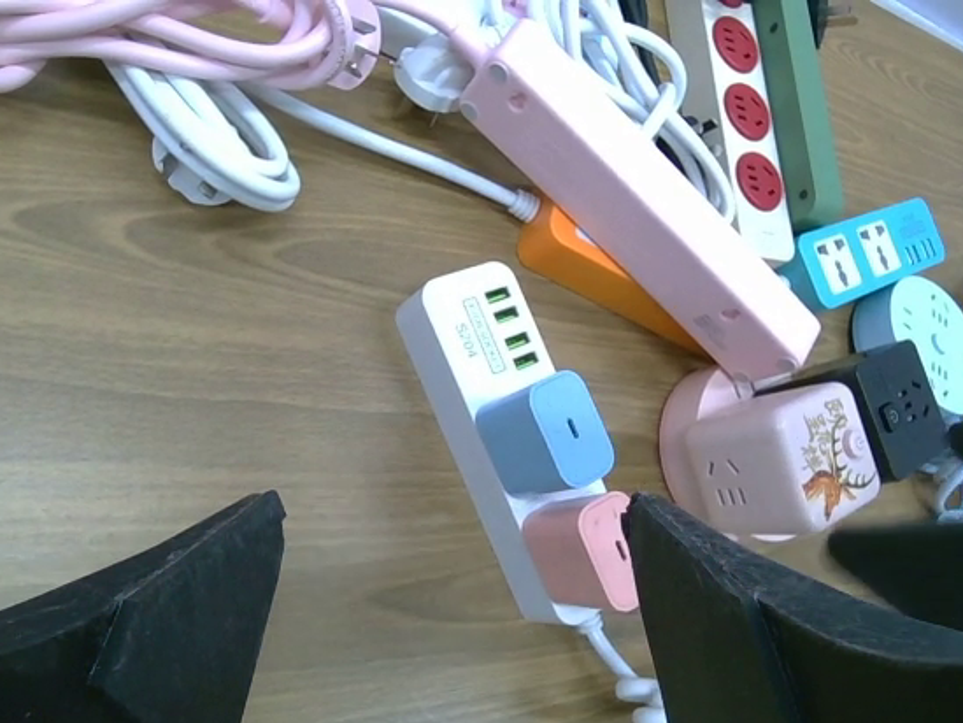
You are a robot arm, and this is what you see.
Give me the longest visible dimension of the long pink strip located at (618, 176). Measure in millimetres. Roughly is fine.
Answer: Approximately 196 millimetres
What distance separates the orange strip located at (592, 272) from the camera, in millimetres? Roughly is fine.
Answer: Approximately 337 millimetres
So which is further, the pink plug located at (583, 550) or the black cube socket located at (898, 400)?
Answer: The black cube socket
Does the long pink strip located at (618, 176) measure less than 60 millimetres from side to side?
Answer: Yes
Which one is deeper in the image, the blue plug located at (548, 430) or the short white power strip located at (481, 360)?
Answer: The short white power strip
